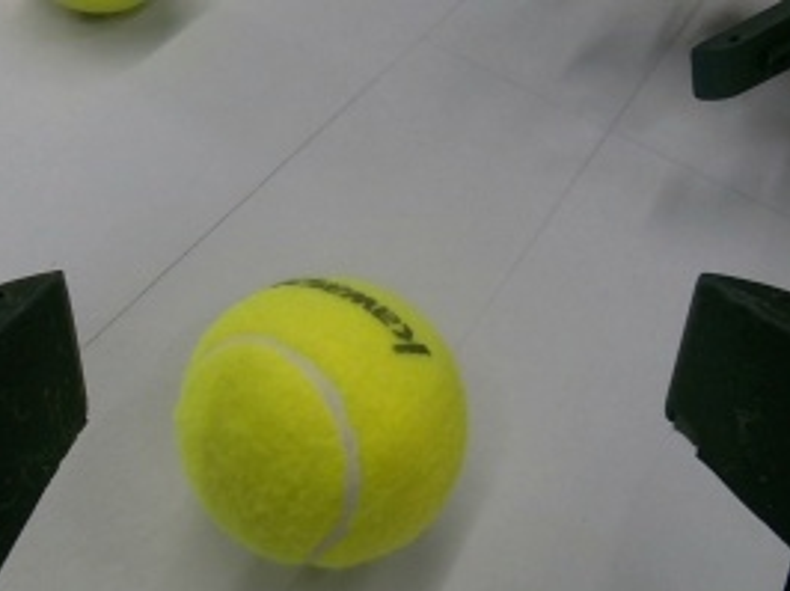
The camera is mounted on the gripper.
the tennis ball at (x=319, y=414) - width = 2.4 inches
